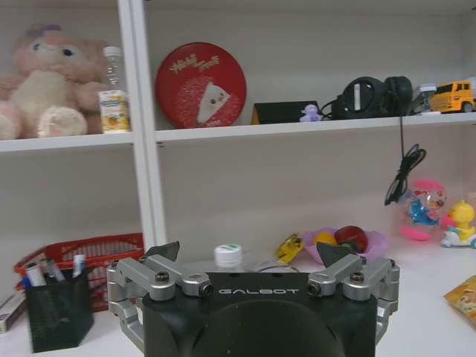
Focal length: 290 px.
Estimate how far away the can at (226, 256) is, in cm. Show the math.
Real size ≈ 3.3 cm
Edge pixels: (214, 256), (242, 256)
Apparent size = 242 - 214 = 28 px
Distance from the camera = focal length · real size / apparent size = 290 · 3.3 / 28 = 34.2 cm
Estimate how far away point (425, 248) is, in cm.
77.4
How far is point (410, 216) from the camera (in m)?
0.825
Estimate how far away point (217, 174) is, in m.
0.776
